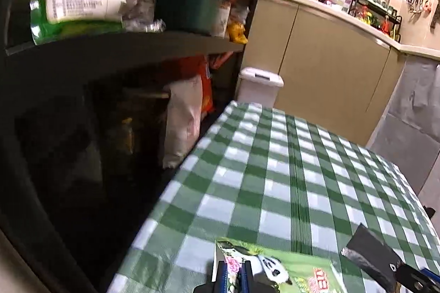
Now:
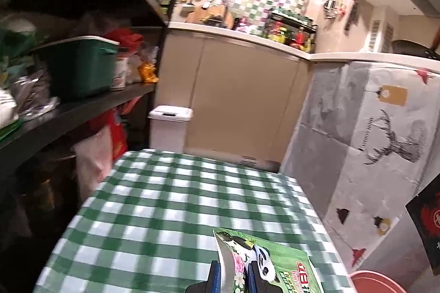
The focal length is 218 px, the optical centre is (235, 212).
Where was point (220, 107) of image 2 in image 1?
[309, 80]
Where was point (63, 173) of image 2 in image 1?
[146, 116]
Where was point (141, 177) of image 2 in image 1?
[260, 130]
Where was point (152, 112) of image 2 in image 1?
[243, 72]
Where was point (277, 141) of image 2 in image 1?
[360, 126]
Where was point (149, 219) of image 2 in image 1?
[288, 177]
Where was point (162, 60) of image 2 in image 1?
[252, 22]
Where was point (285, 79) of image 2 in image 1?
[376, 65]
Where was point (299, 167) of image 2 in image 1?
[385, 156]
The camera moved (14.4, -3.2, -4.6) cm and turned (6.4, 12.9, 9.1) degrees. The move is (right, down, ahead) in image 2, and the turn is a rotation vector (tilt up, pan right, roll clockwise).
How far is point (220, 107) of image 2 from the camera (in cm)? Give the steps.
Match in image 1: (309, 80)
Lens distortion: too large to triangulate
Depth ≈ 112.8 cm
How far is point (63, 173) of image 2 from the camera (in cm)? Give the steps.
Match in image 1: (146, 116)
Lens distortion: too large to triangulate
Depth ≈ 46.0 cm
